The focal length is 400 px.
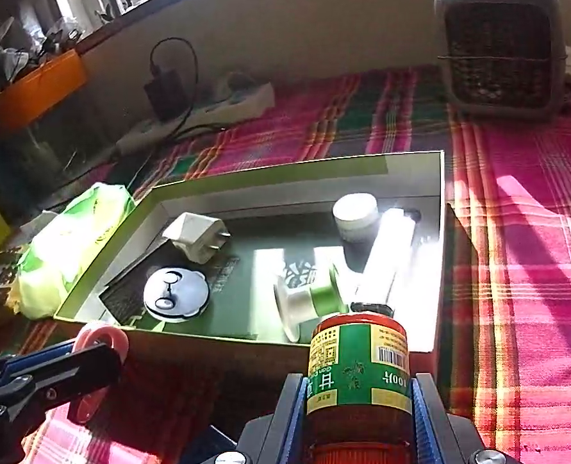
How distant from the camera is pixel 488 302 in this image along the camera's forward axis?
0.176 m

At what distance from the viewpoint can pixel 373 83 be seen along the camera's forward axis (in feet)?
1.607

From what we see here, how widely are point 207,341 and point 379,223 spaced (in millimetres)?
126

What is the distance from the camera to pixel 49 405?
0.125m

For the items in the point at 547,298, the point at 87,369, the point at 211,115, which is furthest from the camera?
the point at 211,115

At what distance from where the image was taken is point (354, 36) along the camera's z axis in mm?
504

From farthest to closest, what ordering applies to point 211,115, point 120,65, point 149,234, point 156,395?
1. point 120,65
2. point 211,115
3. point 149,234
4. point 156,395

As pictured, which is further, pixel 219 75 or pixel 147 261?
pixel 219 75

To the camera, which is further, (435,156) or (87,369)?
(435,156)

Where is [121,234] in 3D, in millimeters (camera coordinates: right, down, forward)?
(-134, -1, 302)

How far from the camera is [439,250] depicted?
166 mm

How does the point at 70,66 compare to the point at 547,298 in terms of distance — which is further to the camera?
the point at 70,66

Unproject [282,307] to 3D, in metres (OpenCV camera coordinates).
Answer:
(-0.002, 0.035, 0.181)

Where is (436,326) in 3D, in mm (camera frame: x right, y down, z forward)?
(58, 36, 141)

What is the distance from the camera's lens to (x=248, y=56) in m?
0.567

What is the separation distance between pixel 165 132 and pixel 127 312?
0.358 m

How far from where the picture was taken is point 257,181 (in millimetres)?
295

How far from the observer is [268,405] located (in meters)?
0.175

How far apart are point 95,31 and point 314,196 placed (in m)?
0.629

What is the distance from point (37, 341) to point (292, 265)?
24.2cm

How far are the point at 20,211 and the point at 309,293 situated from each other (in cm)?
68.0

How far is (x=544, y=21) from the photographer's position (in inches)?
9.59

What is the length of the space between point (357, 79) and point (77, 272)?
425 mm
